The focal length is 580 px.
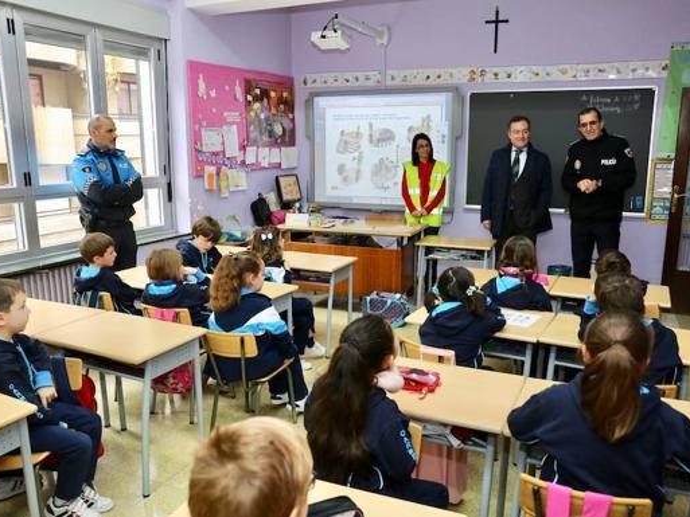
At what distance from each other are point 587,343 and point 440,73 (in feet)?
15.8

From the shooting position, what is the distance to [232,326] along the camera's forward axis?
2935 mm

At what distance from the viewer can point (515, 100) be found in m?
5.67

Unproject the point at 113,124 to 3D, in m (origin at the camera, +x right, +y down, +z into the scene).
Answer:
(-1.67, -0.97, 4.19)

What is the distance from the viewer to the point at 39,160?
14.3 ft

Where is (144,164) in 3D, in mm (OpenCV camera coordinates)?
(-1828, -860, 5305)

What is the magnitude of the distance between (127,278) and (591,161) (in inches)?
143

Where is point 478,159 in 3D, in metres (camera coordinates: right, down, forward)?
(1.39, -1.04, 5.96)

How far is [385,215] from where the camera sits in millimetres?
6206

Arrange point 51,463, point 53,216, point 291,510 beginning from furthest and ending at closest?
point 53,216
point 51,463
point 291,510

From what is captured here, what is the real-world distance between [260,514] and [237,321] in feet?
6.99

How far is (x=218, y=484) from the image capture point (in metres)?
0.85

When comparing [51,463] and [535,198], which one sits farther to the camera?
[535,198]

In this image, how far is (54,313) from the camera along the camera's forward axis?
3054mm

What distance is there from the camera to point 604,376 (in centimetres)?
148

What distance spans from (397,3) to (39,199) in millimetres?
3997

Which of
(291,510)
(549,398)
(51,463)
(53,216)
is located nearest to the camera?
(291,510)

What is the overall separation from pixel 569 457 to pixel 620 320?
42 cm

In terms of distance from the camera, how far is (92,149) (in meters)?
4.12

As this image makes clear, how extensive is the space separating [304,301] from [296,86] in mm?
3444

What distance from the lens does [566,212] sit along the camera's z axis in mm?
5677

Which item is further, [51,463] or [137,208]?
[137,208]
